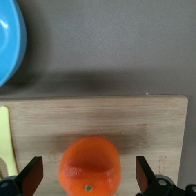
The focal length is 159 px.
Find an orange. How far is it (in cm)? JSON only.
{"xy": [89, 165], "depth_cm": 16.6}
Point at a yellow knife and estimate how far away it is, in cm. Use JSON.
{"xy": [5, 139], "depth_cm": 20.6}
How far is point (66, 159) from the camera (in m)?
0.175
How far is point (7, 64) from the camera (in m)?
0.175
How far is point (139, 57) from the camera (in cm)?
19.7
